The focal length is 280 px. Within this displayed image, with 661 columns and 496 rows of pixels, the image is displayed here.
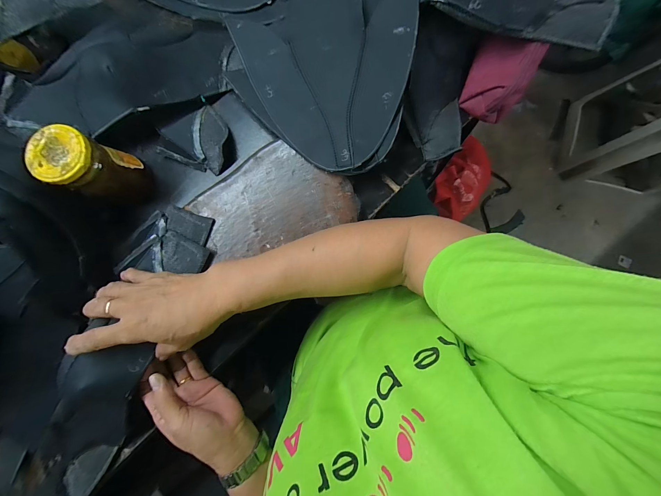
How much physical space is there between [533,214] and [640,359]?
3.958 feet

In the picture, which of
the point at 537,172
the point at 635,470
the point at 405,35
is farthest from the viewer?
the point at 537,172

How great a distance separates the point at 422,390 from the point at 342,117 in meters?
0.29

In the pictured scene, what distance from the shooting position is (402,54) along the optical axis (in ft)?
1.02

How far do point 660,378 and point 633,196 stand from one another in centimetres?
136.6

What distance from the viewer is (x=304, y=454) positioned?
0.23 m

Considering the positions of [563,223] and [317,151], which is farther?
[563,223]

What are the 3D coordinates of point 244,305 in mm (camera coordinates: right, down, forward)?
(-83, 56, 271)

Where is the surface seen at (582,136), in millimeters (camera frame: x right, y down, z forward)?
(944, -417, 1044)

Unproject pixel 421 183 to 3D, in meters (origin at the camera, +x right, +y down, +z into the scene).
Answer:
(0.155, -0.109, 0.475)

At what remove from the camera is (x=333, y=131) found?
33.2cm

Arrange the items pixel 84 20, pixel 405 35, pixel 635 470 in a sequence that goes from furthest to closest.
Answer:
pixel 84 20 → pixel 405 35 → pixel 635 470

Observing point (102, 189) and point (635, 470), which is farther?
point (102, 189)

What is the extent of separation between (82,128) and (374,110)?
345 mm

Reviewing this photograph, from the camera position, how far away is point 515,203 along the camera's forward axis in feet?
3.58

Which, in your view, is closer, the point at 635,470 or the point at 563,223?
the point at 635,470

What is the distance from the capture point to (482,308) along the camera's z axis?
0.593 feet

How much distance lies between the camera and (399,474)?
169 millimetres

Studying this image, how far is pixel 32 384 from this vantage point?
35.3cm

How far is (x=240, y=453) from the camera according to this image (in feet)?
1.04

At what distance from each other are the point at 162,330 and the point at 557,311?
1.008ft

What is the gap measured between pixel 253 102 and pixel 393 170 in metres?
0.20

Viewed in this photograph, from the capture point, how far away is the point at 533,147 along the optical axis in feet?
3.44
